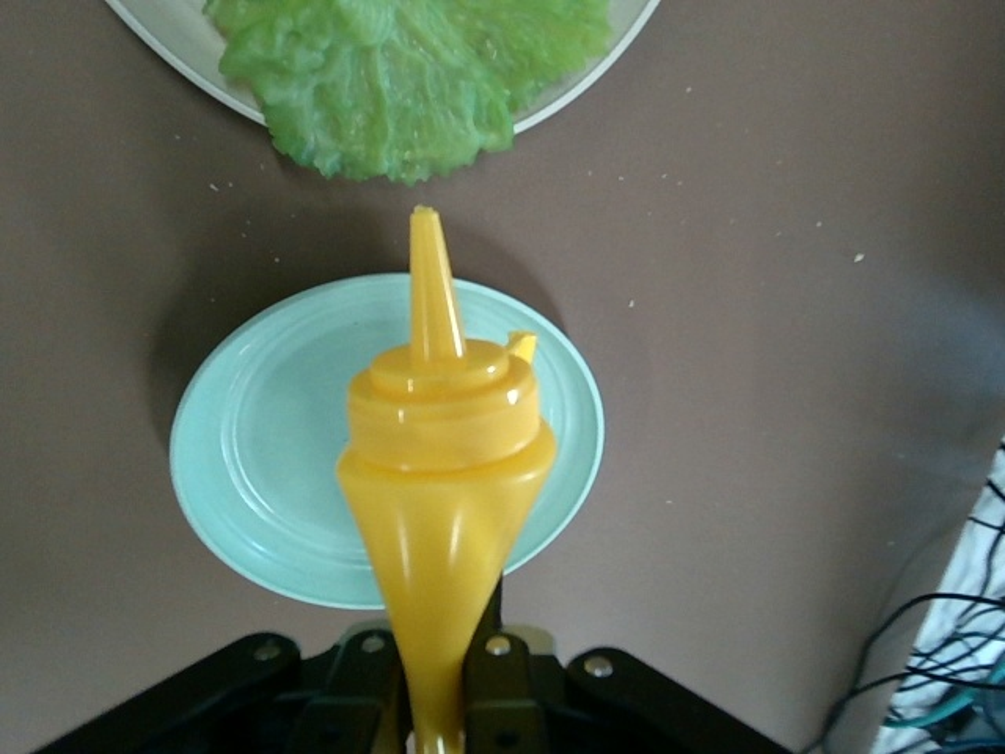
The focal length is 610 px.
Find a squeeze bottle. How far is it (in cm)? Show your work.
Position in the image: (442, 472)
Endpoints: (341, 455), (529, 514)
Apparent span = √((529 - 341)² + (514 - 455)²) = 197 px
Physical span ≈ 4.0 cm
Depth = focal length × physical span / apparent span = 610 × 4.0 / 197 = 12.4 cm
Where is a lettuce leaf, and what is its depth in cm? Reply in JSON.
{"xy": [409, 79], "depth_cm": 19.4}
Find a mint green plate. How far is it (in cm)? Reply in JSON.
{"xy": [253, 472], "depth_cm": 29.2}
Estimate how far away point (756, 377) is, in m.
0.345
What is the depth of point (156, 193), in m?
0.226
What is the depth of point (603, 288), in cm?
29.1
